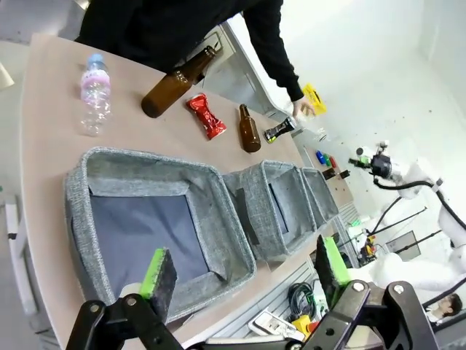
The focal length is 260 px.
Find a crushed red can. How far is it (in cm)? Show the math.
Position in the image: (214, 125)
Endpoints: (193, 96), (218, 134)
Span in the image = sqrt((218 - 193)^2 + (134 - 96)^2) = 45 px
True span: about 11.7 cm
Distance from the camera = focal length * true span / span in the image = 260 * 11.7 / 45 = 67.6 cm
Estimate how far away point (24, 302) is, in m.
0.71
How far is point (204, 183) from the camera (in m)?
0.51
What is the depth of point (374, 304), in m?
0.09
